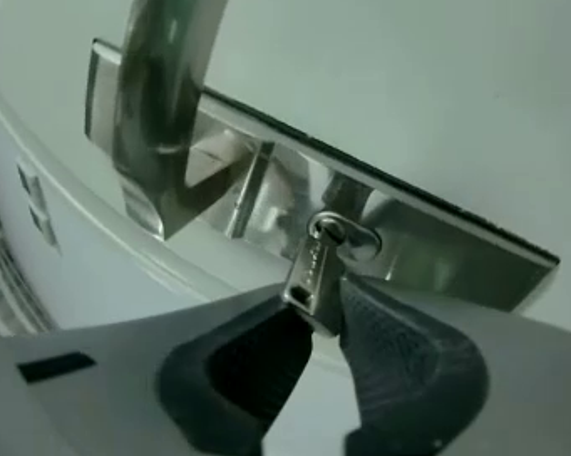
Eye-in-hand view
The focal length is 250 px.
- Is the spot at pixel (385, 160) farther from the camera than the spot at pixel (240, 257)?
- No.
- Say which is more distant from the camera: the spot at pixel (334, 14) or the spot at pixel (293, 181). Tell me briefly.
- It's the spot at pixel (293, 181).
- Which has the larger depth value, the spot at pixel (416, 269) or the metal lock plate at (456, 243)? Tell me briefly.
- I'd go with the spot at pixel (416, 269).
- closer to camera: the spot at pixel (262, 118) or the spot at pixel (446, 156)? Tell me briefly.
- The spot at pixel (446, 156), it seems.
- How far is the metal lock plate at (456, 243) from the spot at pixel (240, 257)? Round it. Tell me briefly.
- Around 0.13 m, point to point.
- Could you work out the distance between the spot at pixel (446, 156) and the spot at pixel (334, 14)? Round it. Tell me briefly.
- They're about 0.09 m apart.
